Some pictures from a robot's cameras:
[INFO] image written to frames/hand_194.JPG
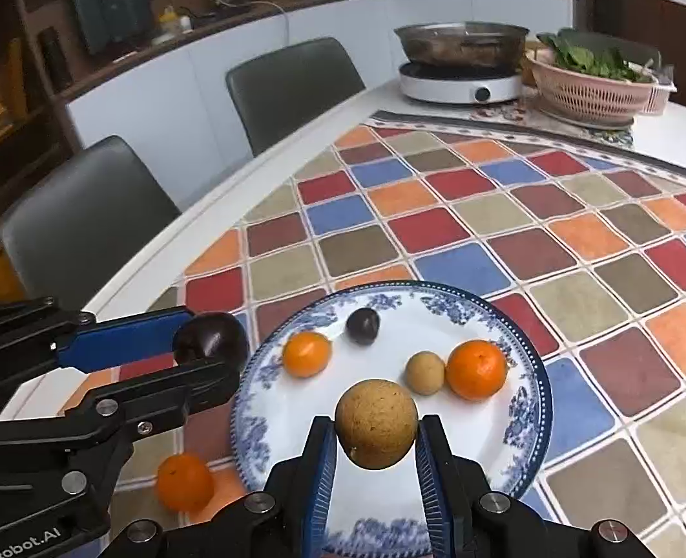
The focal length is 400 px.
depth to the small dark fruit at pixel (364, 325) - 11.5 inches
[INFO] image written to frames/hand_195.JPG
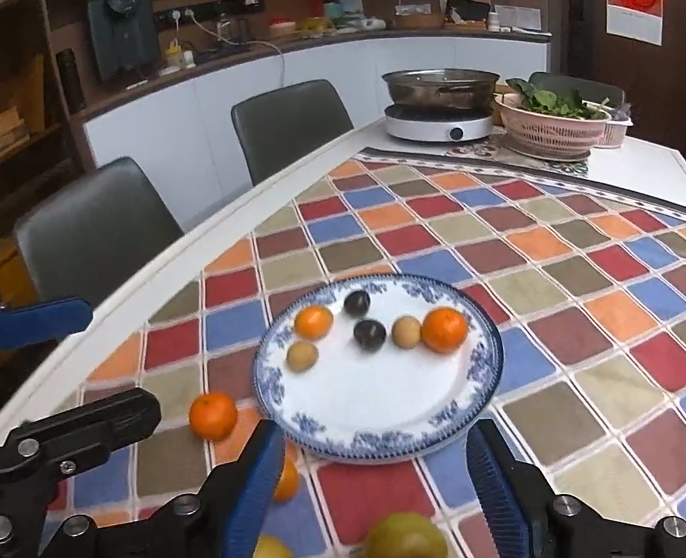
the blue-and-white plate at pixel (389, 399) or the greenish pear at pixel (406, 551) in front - the greenish pear
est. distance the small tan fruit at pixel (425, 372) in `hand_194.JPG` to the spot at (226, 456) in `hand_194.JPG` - 5.9 inches
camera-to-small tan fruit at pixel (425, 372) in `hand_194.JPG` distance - 9.8 inches
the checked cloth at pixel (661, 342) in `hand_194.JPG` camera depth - 9.5 inches
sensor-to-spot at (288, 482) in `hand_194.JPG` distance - 3.3 inches
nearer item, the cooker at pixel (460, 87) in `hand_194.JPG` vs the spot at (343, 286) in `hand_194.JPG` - the spot at (343, 286) in `hand_194.JPG`
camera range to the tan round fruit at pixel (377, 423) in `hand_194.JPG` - 3.9 inches
